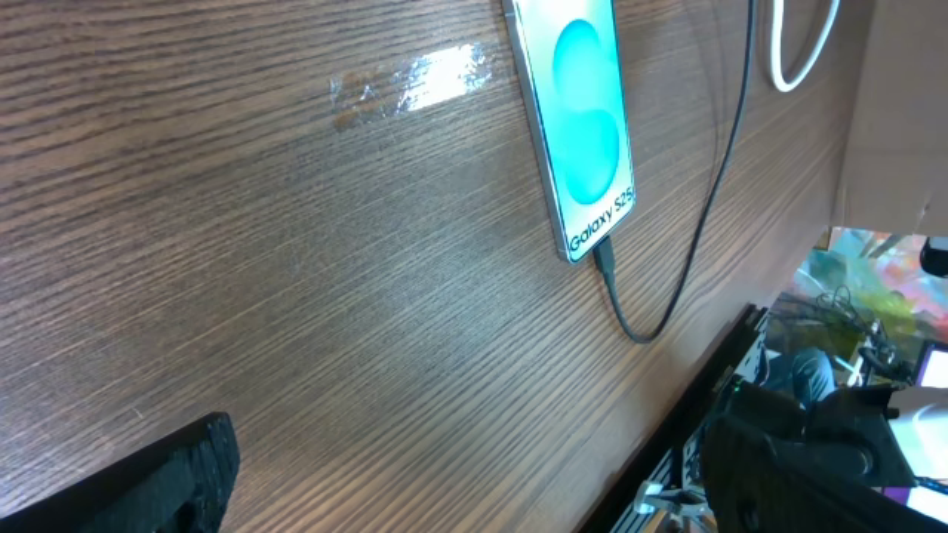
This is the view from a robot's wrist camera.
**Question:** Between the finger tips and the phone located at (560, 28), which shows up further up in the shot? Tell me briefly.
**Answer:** In the shot, the phone located at (560, 28) appears further up.

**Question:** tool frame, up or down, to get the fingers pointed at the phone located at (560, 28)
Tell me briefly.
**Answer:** Move up.

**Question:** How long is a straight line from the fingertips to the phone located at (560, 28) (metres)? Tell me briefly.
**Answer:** 0.19 meters, roughly.

